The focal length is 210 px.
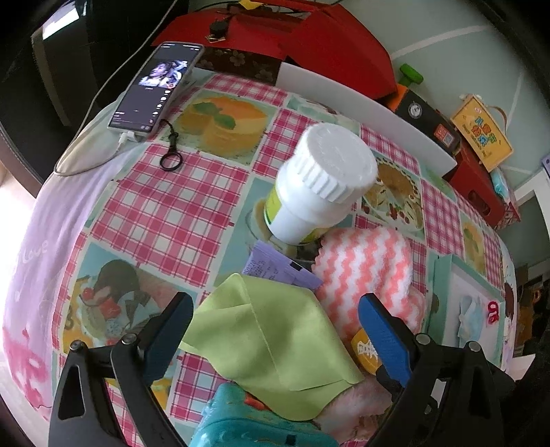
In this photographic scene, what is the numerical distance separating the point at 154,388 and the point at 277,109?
1.110 feet

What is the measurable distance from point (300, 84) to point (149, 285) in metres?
0.369

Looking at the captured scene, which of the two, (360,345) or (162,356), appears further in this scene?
(360,345)

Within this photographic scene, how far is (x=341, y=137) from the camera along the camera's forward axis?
0.113m

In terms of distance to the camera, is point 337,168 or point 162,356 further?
point 337,168

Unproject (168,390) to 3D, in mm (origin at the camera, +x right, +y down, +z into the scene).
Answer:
(-85, 124, 121)

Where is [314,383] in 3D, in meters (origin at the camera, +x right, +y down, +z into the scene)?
(0.028, 0.104, 0.121)

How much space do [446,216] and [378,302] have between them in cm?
30.3

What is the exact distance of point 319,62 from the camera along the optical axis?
25.8 centimetres

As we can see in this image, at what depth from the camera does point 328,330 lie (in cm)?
13.0

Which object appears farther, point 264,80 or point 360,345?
point 264,80

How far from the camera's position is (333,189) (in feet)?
0.346

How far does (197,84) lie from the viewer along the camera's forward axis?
9.39 inches

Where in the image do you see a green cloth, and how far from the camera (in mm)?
(272, 340), 136 mm

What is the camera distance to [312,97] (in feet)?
1.018

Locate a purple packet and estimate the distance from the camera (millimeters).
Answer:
(278, 268), 166 millimeters

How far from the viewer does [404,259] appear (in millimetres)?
152

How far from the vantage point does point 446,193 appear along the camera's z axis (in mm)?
289

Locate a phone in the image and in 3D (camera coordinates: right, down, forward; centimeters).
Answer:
(155, 89), at (-14.8, -18.3, 18.4)

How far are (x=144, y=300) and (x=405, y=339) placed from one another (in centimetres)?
17.4

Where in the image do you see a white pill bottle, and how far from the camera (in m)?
(316,186), 0.110 m
